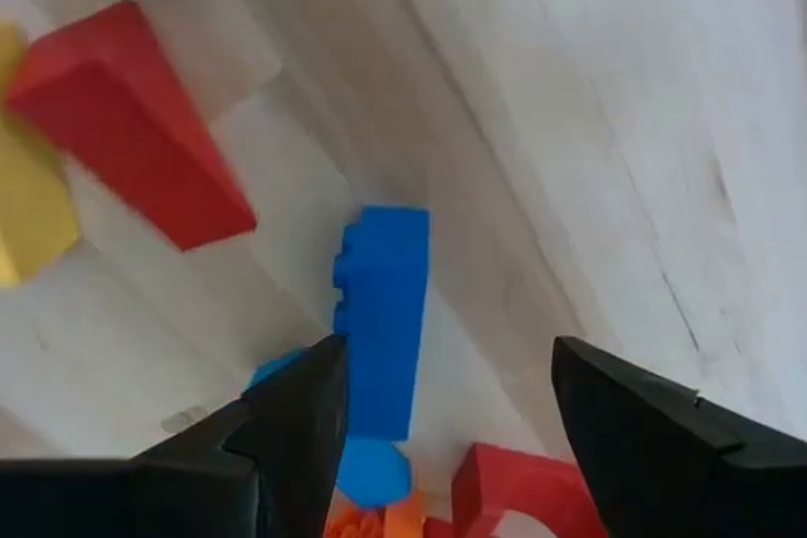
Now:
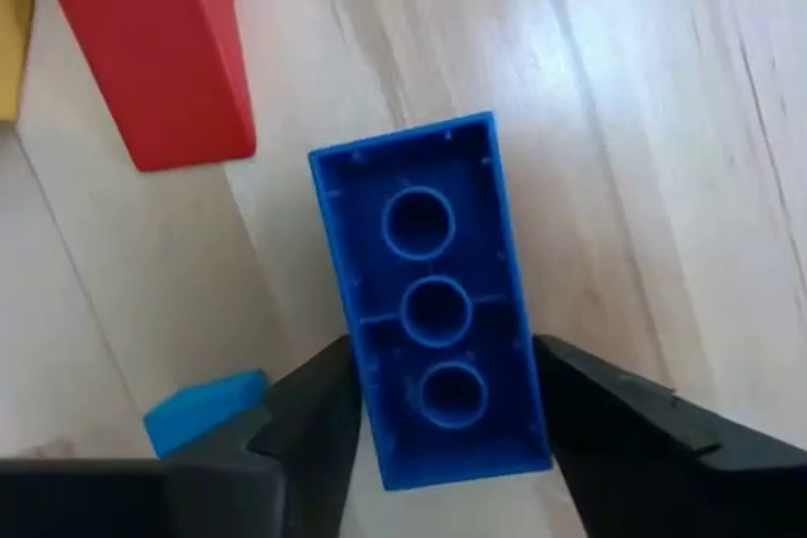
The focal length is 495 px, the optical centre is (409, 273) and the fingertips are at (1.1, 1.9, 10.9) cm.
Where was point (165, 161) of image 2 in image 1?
[199, 242]
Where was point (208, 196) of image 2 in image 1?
[235, 257]
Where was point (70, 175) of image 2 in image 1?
[136, 260]
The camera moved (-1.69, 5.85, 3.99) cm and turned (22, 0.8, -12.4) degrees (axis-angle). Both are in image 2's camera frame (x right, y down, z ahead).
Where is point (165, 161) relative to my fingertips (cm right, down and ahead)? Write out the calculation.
Same point in image 1: (199, 242)
Lens distortion: small
With the camera's turn undone = (199, 242) rotated by (-22, -0.8, 12.4) degrees = (175, 388)
Shift in y = 388 - 161 = 227 px
Pixels from centre = 388 - 273 = 115 px
Depth = (focal length × move down - pixels from centre × move ahead) / shift = (495 × 5.85 - 115 × 3.99) / 227 = (2895.75 - 458.85) / 227 = 2436.9 / 227 = 10.7 cm
Right of the camera = (x - centre x) × depth / focal length = (165 - 409) × 10.7 / 495 = -5.3 cm
Down from the camera = (y - centre y) × depth / focal length = (161 - 273) × 10.7 / 495 = -2.4 cm
Offset = (right, down, depth) - fingertips = (-5.3, -2.4, 10.7) - (1.1, 1.9, 10.9) = (-6.4, -4.3, -0.2) cm
Is that point where the fingertips would close? no
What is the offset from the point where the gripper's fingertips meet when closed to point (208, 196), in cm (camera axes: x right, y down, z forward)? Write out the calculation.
Same point in image 1: (235, 257)
Lens distortion: small
With the camera's turn undone = (235, 257) rotated by (-22, -0.8, 12.4) degrees = (205, 412)
Shift in y = 412 - 196 = 216 px
Pixels from centre = 412 - 273 = 139 px
Depth = (focal length × move down - pixels from centre × move ahead) / shift = (495 × 5.85 - 139 × 3.99) / 216 = (2895.75 - 554.61) / 216 = 2341.14 / 216 = 10.8 cm
Right of the camera = (x - centre x) × depth / focal length = (208 - 409) × 10.8 / 495 = -4.4 cm
Down from the camera = (y - centre y) × depth / focal length = (196 - 273) × 10.8 / 495 = -1.7 cm
Offset = (right, down, depth) - fingertips = (-4.4, -1.7, 10.8) - (1.1, 1.9, 10.9) = (-5.5, -3.6, -0.1) cm
Is that point where the fingertips would close? no
